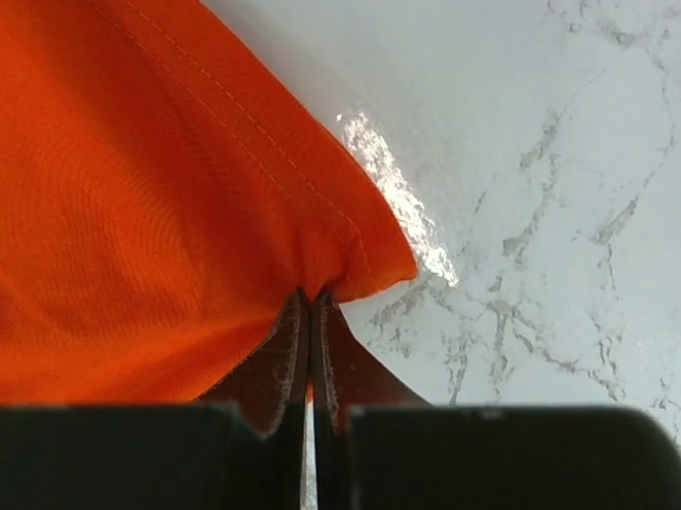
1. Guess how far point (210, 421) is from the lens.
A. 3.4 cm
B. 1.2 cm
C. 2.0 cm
A.
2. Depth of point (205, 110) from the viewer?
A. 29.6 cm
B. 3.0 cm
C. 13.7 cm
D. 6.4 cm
C.
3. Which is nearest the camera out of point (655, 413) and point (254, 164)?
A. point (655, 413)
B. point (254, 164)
B.
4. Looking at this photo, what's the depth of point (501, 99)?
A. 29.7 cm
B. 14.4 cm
B.
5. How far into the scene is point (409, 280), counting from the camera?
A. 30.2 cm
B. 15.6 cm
B.
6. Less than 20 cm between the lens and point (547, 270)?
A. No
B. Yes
B.
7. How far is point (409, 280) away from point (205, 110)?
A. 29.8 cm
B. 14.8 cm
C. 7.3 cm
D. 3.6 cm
C.
